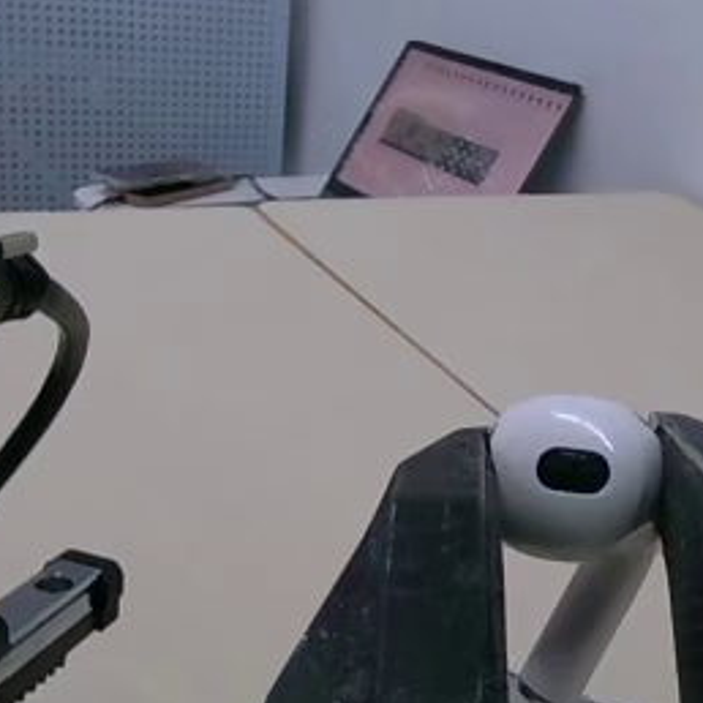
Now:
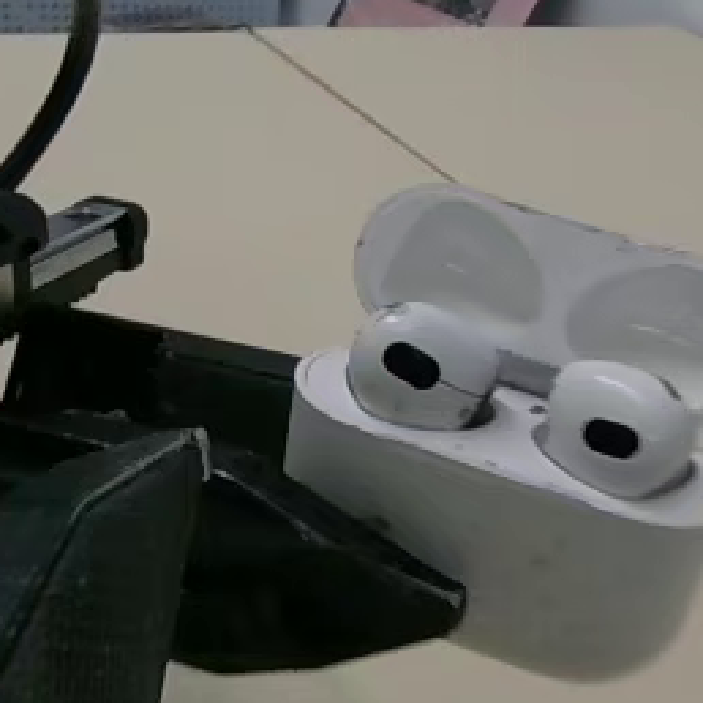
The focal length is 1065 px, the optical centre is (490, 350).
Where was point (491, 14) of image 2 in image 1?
[490, 172]
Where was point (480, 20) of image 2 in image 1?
[479, 178]
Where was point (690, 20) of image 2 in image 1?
[686, 186]
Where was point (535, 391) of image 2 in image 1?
moved
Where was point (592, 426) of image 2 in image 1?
moved
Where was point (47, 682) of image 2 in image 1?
on the gripper
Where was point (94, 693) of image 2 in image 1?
on the gripper
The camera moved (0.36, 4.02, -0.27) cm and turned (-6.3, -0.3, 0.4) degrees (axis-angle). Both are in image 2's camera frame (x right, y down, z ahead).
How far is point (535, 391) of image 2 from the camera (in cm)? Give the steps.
In image 1: it moved, so can't triangulate
Estimated depth ≈ 12.2 cm
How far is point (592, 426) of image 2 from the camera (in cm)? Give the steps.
In image 1: it moved, so can't triangulate
Estimated depth ≈ 11.3 cm
